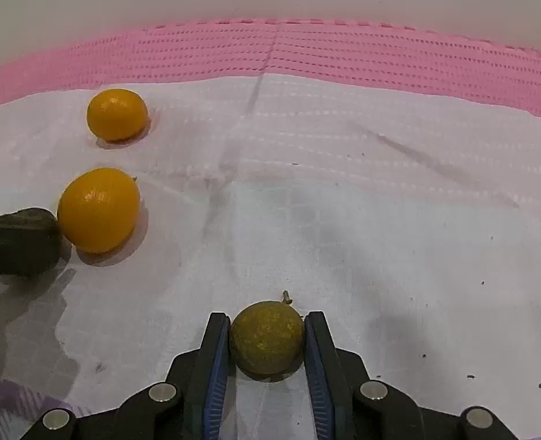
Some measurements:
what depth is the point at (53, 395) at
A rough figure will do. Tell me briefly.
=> 108 millimeters, roughly.
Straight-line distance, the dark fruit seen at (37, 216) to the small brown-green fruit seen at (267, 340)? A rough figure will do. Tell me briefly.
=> Somewhere around 121 millimeters.
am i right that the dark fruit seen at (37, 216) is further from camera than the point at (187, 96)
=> no
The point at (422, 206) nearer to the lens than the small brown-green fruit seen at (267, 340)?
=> no
